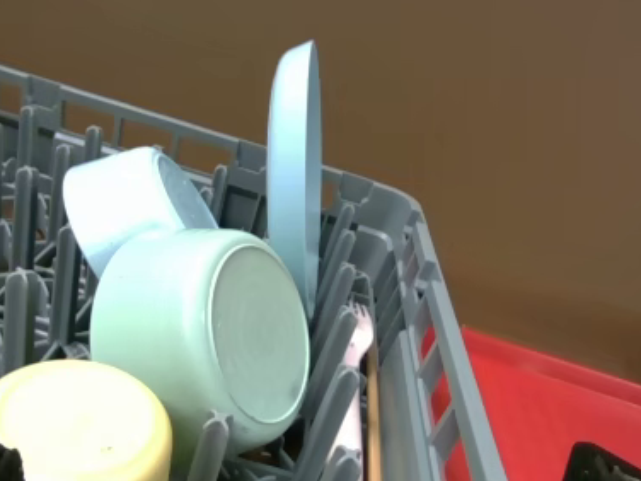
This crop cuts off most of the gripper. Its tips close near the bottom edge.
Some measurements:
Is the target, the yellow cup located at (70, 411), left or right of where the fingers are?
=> left
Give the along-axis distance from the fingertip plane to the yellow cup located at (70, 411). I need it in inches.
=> approximately 2.2 in
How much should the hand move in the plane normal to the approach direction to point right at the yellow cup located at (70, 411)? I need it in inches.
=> left: 2.5 in, down: 1.3 in
